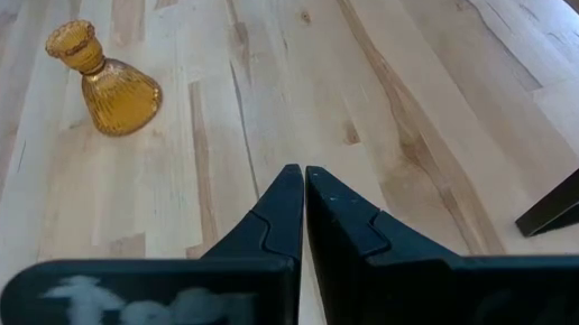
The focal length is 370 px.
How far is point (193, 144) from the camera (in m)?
0.31
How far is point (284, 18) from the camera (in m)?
0.37
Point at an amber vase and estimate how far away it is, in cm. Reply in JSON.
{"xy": [121, 92], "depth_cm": 31.3}
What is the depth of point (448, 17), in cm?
33.3
